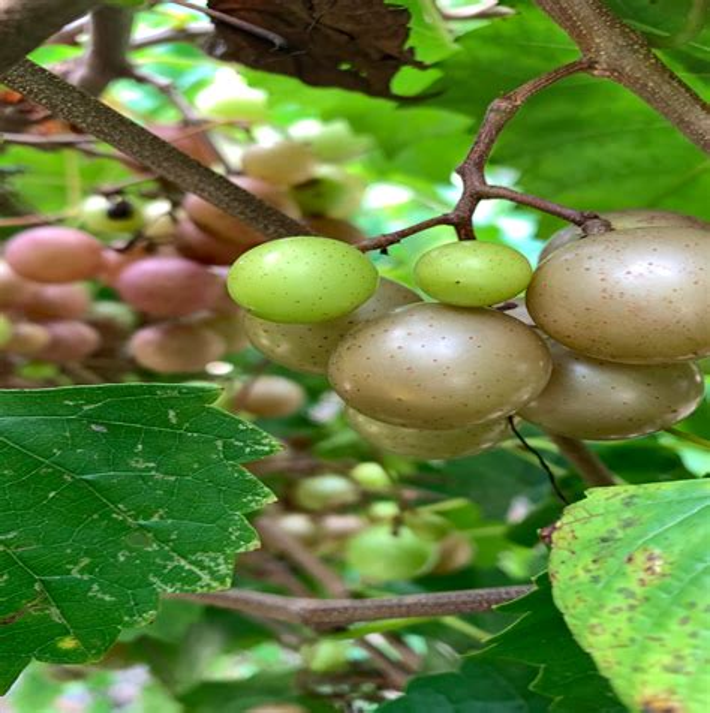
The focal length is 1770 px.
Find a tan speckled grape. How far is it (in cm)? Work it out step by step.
Pixel: (439, 366)
Endpoints: (328, 370), (550, 363)
Span in the image = √((550 - 328)² + (370 - 363)²) = 222 px
Actual span ≈ 2.7 cm
Distance = focal length × actual span / span in the image = 1770 × 2.7 / 222 = 21.5 cm
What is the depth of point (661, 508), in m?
0.199
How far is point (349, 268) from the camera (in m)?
0.215
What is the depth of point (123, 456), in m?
0.229
